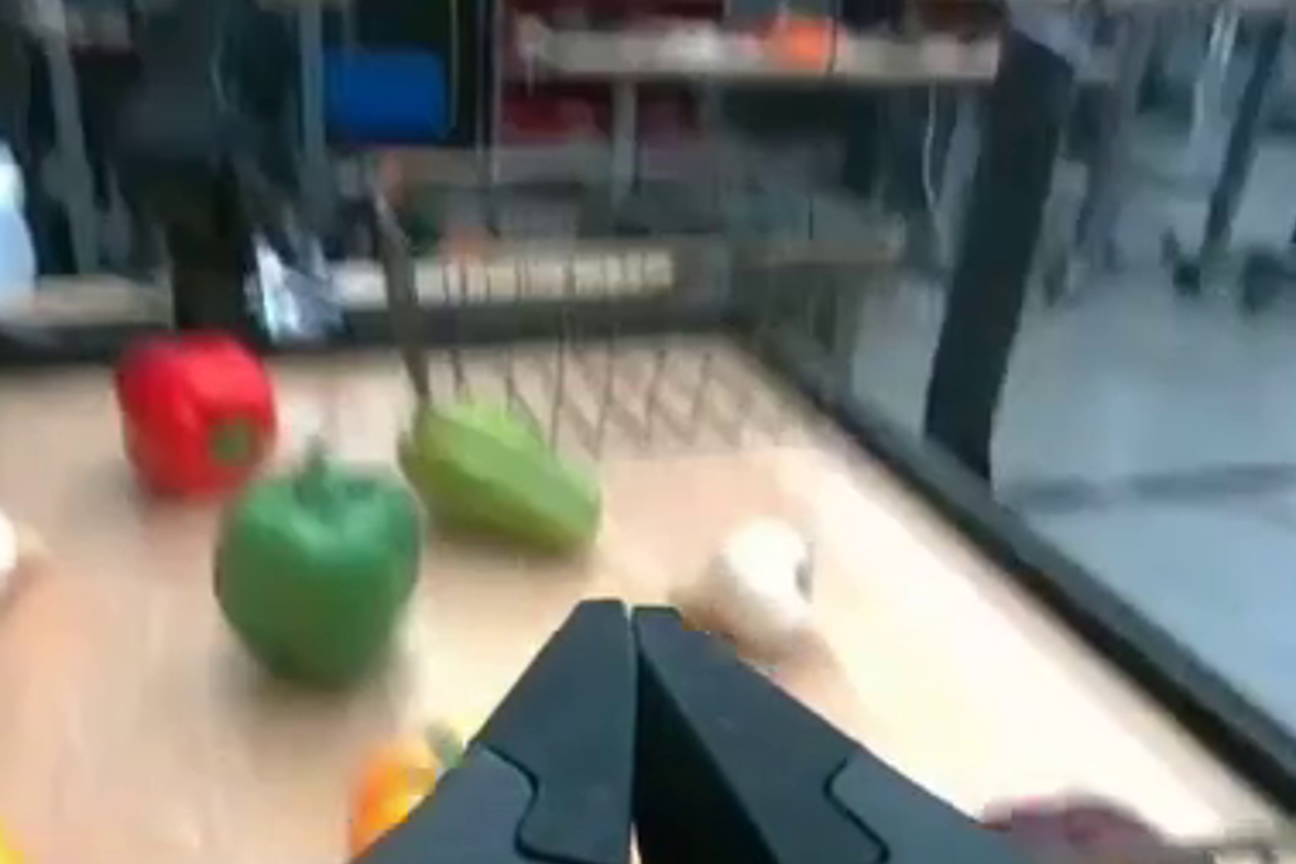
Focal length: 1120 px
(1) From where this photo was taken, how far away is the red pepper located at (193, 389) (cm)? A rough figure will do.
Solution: I'd say 55 centimetres.
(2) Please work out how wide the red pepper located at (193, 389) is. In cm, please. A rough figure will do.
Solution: About 7 centimetres across.
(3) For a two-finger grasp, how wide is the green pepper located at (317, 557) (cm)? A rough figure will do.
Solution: Looks like 7 centimetres.
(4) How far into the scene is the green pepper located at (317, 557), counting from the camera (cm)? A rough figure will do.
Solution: Depth: 41 centimetres.
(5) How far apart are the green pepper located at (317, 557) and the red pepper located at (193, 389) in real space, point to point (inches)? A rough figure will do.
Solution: The distance is about 7 inches.
